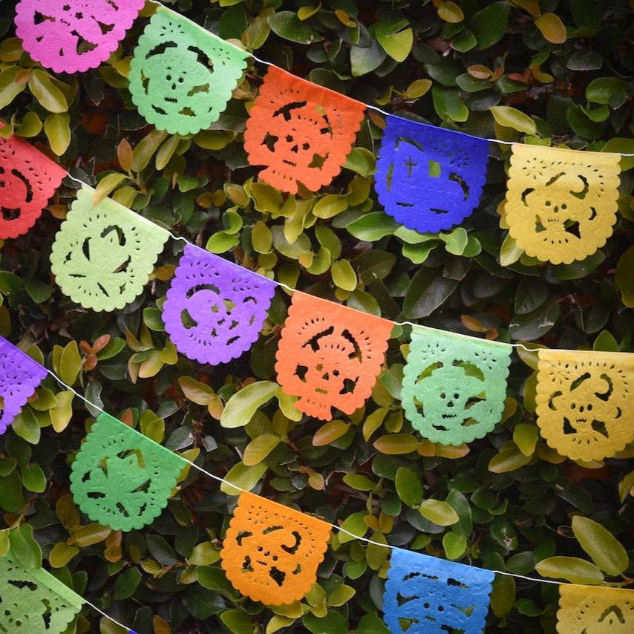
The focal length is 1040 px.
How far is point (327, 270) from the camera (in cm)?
119.2
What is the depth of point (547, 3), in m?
1.13
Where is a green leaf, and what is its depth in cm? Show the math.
Pixel: (570, 570)
Edges: (537, 564), (603, 576)
Apparent size = √((603 - 537)² + (576 - 564)²) = 67 px
Real size ≈ 7.4 cm
Distance from the camera = focal length × real size / apparent size = 1040 × 7.4 / 67 = 114.9 cm
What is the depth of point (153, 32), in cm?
112.8
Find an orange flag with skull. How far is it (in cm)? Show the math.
Pixel: (330, 355)
Edges: (324, 419), (333, 303)
Apparent size = √((333 - 324)² + (419 - 303)²) = 116 px
Real size ≈ 12.3 cm
Distance from the camera = focal length × real size / apparent size = 1040 × 12.3 / 116 = 110.3 cm
